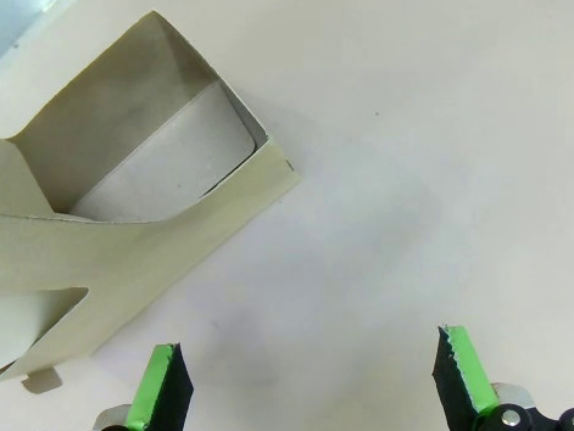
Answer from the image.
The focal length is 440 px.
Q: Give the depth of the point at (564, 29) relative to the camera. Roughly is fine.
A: Approx. 226 millimeters.
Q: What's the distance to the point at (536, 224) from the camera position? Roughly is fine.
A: Approx. 218 millimeters.
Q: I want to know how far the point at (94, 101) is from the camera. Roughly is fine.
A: Approx. 194 millimeters.
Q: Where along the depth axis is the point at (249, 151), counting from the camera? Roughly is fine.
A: Approx. 252 millimeters.
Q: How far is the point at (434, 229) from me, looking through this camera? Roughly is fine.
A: Approx. 229 millimeters.
